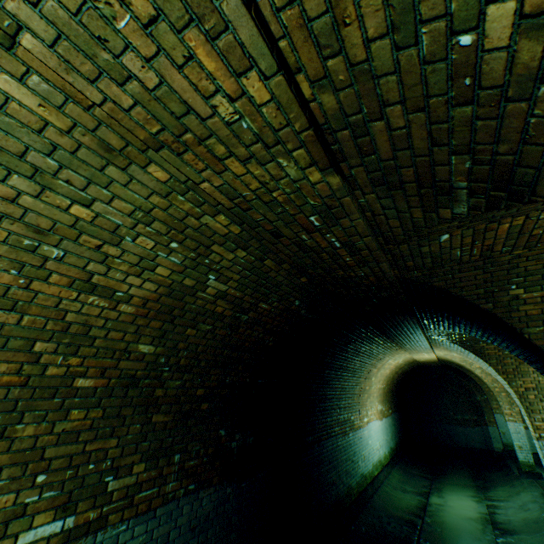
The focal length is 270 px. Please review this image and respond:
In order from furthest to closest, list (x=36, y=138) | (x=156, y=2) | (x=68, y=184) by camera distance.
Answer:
(x=68, y=184) → (x=36, y=138) → (x=156, y=2)

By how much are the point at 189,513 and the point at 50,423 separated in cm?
211

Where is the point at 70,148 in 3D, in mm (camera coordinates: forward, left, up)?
(1506, 1113, 685)

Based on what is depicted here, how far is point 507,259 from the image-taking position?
301 cm

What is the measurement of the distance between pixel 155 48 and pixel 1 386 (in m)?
2.44

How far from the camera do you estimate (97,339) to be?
2.39 meters

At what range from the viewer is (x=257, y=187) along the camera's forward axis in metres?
1.79

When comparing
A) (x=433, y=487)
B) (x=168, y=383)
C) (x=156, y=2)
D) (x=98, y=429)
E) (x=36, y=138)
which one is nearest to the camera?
(x=156, y=2)

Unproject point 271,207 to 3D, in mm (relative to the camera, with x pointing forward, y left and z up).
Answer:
(1988, 3, 469)

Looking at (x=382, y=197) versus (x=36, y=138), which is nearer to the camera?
(x=36, y=138)

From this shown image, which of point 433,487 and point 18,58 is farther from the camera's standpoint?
point 433,487

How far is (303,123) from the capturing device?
1.36 meters

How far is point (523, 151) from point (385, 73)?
2.44 ft

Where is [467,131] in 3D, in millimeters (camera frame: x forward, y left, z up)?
(1289, -929, 667)

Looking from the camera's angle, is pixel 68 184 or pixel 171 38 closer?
pixel 171 38

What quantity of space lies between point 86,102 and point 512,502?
13.8 m

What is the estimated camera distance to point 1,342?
1.91m

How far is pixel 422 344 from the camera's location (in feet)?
26.6

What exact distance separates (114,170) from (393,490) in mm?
12456

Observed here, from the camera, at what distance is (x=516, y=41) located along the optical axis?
2.96 feet

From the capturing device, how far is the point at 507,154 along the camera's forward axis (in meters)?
1.31

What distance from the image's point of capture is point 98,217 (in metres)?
1.86

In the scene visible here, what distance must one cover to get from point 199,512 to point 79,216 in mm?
3718
